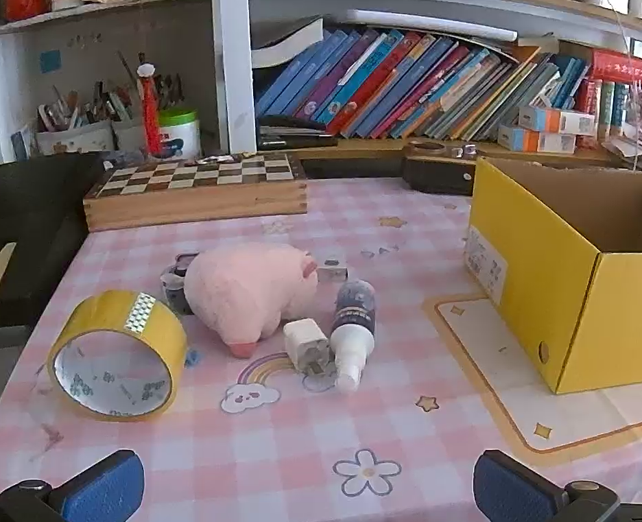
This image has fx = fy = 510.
Prompt: Between the spot at pixel (616, 393) and the spot at pixel (128, 285), what's closest to the camera?
Response: The spot at pixel (616, 393).

Prompt: At what distance from the camera does the tape roll located at (118, 357) appear? Spell it out.
Response: Thirty-eight centimetres.

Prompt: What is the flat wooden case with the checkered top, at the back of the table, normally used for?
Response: Playing chess or checkers.

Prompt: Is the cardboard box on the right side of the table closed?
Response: No, it's open.

Prompt: Any idea how far the spot at pixel (616, 393) is from the spot at pixel (169, 121)? Spell it out.
Response: Seventy-two centimetres.

Prompt: Please report how much more distance separates the camera from the spot at pixel (53, 17) than from the spot at pixel (587, 321). Spell it out.
Response: Thirty-five centimetres.

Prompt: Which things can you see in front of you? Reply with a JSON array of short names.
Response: ["plush toy", "roll of tape", "small bottle with white cap", "white plug adapter", "yellow box", "checkered board case", "books", "checked tablecloth"]

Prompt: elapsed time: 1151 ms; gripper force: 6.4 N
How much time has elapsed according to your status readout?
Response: 1151 ms

